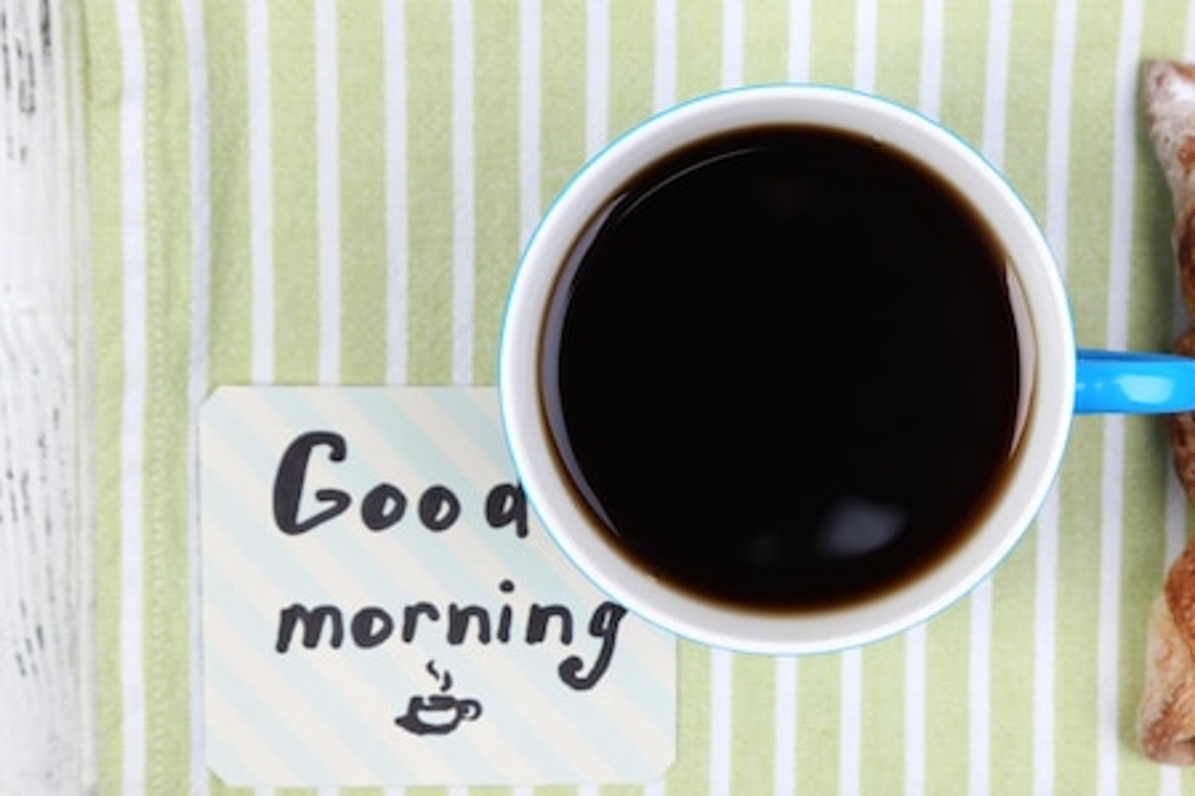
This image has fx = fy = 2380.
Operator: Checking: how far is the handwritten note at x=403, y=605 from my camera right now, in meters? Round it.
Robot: I'd estimate 0.38 meters.
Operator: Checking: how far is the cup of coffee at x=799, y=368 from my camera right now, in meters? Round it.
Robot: I'd estimate 0.33 meters.
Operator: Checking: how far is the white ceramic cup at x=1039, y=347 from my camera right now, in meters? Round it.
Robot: I'd estimate 0.32 meters.
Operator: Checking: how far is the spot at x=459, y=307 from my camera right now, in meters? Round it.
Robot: I'd estimate 0.37 meters.
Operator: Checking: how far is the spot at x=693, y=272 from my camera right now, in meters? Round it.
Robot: I'd estimate 0.33 meters.
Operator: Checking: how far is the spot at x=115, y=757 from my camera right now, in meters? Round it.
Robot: I'd estimate 0.37 meters.
